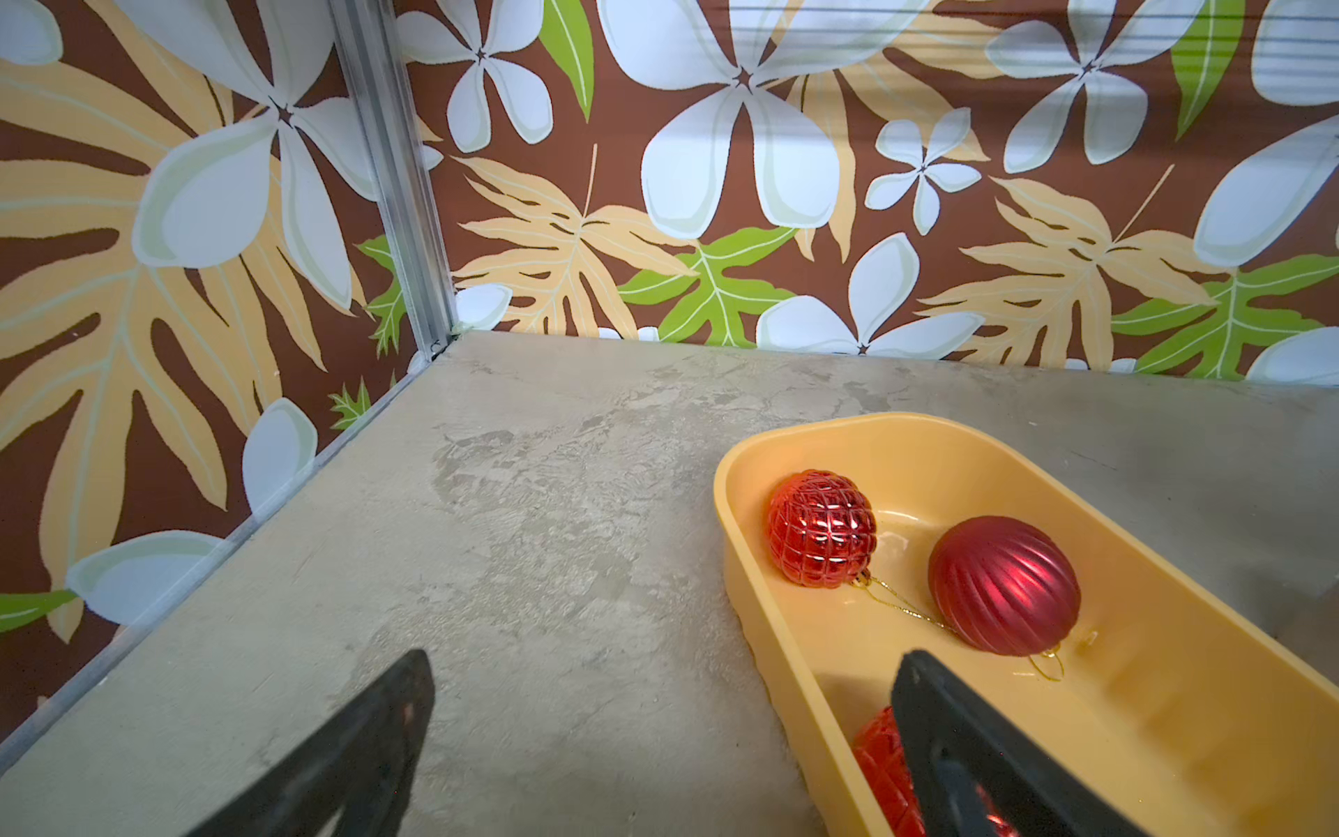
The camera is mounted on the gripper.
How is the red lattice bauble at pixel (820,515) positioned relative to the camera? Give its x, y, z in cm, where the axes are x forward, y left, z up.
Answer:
(23.3, -7.7, -4.7)
